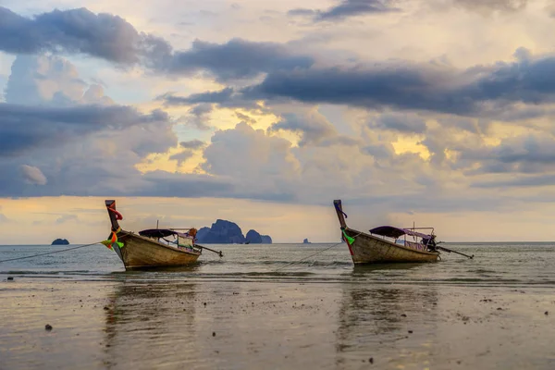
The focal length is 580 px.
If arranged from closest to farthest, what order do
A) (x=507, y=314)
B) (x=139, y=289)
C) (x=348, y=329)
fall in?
(x=348, y=329), (x=507, y=314), (x=139, y=289)

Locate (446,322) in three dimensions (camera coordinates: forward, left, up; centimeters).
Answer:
(1712, -502, -408)

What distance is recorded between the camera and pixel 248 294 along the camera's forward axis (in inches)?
1046

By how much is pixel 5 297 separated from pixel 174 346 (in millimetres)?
15211

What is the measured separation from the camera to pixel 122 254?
48375mm

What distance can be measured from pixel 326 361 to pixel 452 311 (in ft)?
30.6

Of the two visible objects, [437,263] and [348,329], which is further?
[437,263]

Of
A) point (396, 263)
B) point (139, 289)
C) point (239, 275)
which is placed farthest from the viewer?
point (396, 263)

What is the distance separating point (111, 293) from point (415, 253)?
3630 cm

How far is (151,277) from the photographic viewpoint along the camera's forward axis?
39.2m

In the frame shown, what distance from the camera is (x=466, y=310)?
794 inches

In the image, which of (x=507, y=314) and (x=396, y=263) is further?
(x=396, y=263)

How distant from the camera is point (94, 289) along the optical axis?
29.8 metres

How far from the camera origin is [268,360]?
12.2 metres

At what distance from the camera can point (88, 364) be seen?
39.1ft

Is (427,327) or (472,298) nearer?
(427,327)

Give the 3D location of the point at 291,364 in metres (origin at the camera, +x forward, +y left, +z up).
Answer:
(11.72, -0.29, -3.66)

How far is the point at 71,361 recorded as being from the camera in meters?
12.2

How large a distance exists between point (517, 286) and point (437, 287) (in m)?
4.78

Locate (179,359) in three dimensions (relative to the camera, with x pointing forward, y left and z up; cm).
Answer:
(1221, 207, -369)

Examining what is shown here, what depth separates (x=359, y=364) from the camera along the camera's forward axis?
460 inches

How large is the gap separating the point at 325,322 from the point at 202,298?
886 centimetres

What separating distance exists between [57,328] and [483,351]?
11.4m
